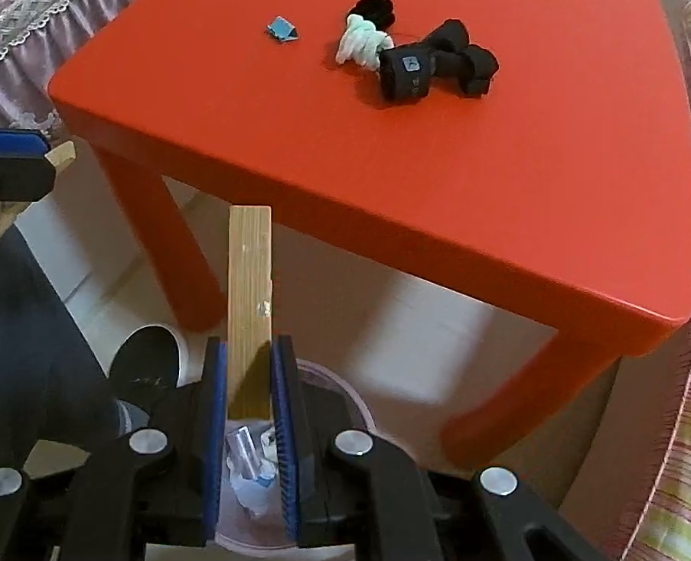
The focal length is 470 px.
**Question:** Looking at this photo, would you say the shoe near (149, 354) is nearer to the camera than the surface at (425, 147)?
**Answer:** no

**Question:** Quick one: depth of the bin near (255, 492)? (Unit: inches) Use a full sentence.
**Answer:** The bin near (255, 492) has a depth from the camera of 22.8 in.

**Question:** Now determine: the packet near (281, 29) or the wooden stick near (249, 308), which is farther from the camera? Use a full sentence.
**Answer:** Comparing how far the packet near (281, 29) and the wooden stick near (249, 308) are from the camera, the farther is the packet.

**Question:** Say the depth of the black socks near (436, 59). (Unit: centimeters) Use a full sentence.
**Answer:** The distance from the camera to the black socks near (436, 59) is 27.8 cm.

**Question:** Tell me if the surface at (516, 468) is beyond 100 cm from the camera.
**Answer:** no

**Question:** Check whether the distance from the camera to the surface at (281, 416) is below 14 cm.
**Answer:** yes

